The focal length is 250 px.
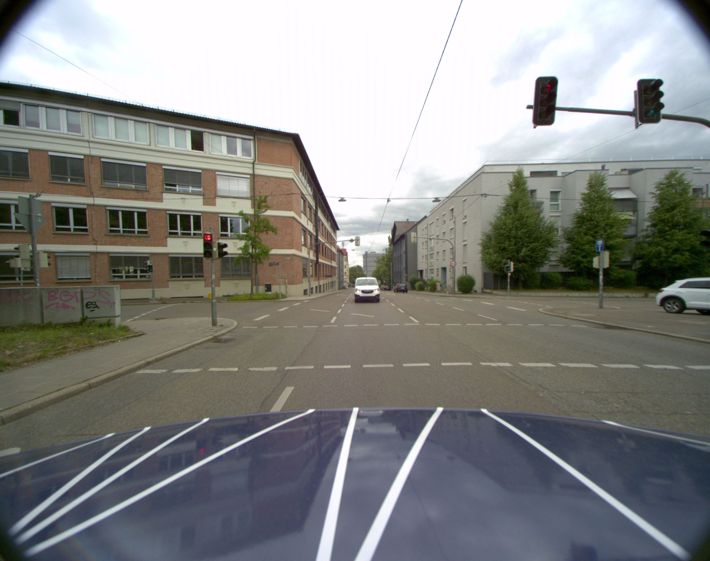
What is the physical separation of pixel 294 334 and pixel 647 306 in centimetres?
2240

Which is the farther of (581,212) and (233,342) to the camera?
(581,212)

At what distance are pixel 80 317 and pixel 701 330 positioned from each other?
18871 millimetres

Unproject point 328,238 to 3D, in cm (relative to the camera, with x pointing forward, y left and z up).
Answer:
(5111, 581, 913)

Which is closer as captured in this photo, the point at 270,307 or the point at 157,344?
the point at 157,344

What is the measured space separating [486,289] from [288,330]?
938 inches

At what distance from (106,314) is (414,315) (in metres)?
11.2

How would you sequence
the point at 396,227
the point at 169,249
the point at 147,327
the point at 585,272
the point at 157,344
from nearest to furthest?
the point at 157,344 < the point at 147,327 < the point at 169,249 < the point at 585,272 < the point at 396,227

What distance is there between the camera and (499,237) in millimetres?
23729

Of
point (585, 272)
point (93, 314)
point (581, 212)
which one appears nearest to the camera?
point (93, 314)

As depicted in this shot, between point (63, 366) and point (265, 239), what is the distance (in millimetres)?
19611

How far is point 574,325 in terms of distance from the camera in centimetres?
932

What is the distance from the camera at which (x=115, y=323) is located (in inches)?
316

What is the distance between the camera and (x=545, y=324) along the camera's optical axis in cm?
940

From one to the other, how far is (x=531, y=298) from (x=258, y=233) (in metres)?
23.3

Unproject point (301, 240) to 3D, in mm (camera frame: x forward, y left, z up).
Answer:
(27768, 6098, 4755)

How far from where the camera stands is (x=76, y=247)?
746 inches

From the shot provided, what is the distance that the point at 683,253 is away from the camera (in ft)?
68.1

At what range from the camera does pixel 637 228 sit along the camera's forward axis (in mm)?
26708

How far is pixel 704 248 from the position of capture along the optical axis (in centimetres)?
649

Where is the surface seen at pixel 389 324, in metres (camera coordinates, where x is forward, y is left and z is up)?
(9.47, -1.26, -1.56)

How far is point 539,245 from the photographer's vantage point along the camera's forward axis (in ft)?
69.8
